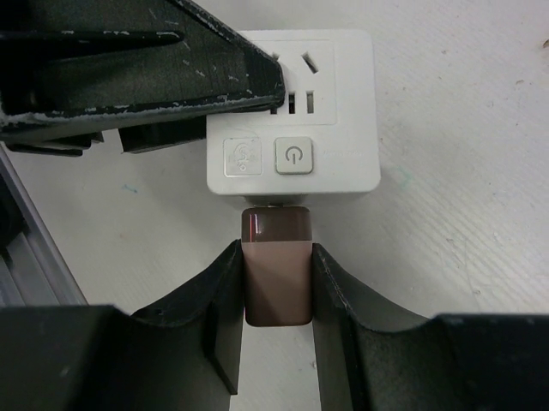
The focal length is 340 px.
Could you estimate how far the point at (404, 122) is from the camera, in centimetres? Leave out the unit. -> 20.0
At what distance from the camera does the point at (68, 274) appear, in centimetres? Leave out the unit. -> 26.5
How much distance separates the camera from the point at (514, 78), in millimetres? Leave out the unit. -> 185
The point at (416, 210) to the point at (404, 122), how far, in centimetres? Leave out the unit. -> 5.3
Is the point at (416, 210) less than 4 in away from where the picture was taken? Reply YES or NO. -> NO
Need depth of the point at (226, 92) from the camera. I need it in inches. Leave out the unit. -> 4.2
